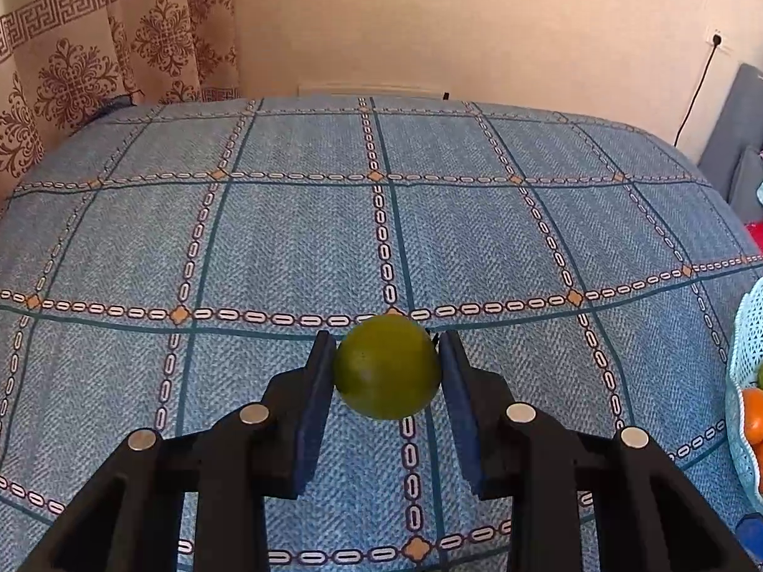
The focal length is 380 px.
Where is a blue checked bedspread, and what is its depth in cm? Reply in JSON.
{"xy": [171, 260], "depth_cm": 22.6}
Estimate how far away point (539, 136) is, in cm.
39.5
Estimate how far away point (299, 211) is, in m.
0.271
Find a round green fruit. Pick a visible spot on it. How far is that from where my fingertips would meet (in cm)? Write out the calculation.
Where the fingertips would meet: at (386, 343), depth ≈ 13.1 cm
Round green fruit: at (385, 367), depth ≈ 10.8 cm
Forward = object depth - fingertip depth = 10.8 - 13.1 = -2.3 cm
Right of the fingertips ≈ 0.0 cm
Down from the fingertips ≈ 0.1 cm
Distance = √(forward² + right² + down²) = √((-2.3)² + 0.0² + 0.1²) = 2.3 cm
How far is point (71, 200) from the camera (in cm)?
25.1
